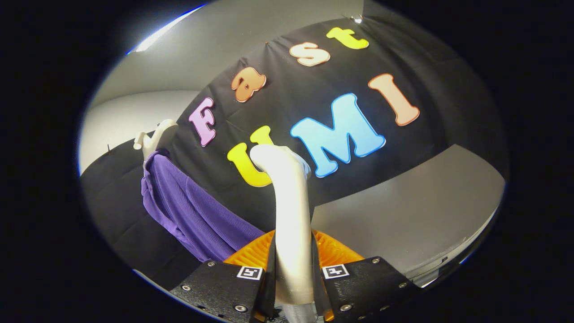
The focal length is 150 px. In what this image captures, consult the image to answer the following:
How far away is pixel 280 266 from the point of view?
3.42 inches

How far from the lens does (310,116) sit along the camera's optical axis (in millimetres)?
619

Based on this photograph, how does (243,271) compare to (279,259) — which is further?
(279,259)

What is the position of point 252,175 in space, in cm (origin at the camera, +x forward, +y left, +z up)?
(79.8, 22.0, -5.1)

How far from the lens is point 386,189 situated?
353 mm

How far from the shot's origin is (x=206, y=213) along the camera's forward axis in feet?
0.843

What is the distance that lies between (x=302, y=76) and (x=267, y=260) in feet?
2.493

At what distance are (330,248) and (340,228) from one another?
26.8 centimetres

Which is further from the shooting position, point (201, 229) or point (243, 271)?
point (201, 229)

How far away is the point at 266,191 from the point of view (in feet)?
2.585

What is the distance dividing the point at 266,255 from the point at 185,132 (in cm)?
124.5

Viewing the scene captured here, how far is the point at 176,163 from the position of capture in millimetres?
961

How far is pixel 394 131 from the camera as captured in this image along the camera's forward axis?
0.509 m

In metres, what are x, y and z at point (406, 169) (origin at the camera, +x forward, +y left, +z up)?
(0.522, -0.523, -0.013)

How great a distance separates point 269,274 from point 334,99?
2.223 ft

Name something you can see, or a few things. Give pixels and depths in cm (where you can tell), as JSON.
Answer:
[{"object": "black cloth wall", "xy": [287, 112], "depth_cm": 65.2}, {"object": "pale garment steamer", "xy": [291, 202], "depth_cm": 12.5}, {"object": "light hanger", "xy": [154, 139]}, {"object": "pale room wall", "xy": [121, 121]}, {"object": "purple garment", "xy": [188, 211], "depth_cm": 25.2}]

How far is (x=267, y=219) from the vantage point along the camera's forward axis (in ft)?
2.701

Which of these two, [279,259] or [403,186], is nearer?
[279,259]
